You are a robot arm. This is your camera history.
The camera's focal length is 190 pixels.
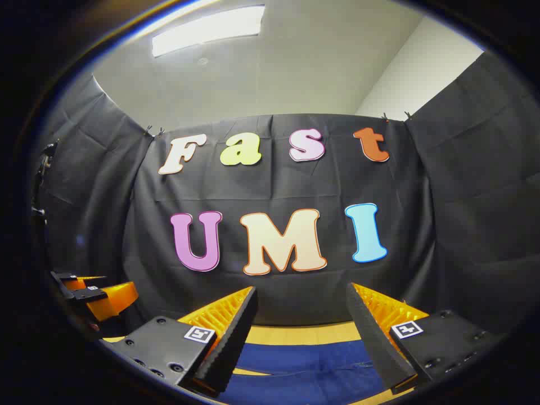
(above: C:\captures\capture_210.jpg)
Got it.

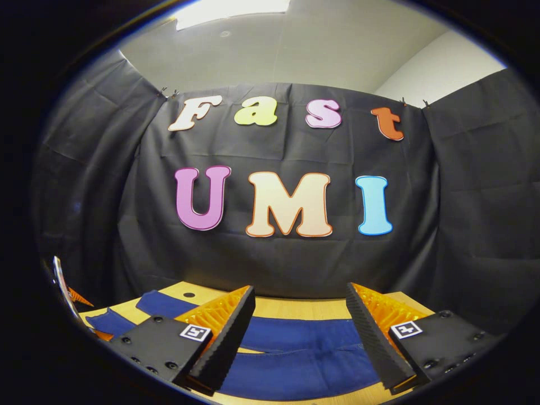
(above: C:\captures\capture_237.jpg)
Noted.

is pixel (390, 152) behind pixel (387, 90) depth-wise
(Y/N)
N
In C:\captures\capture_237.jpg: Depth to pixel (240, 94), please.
The depth is 72.7 cm.
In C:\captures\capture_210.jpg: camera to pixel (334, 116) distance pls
Roughly 83.6 cm from the viewpoint.
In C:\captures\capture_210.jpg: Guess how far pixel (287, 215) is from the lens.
About 69.8 cm from the camera.
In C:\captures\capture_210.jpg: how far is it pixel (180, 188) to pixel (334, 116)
approx 88.1 cm
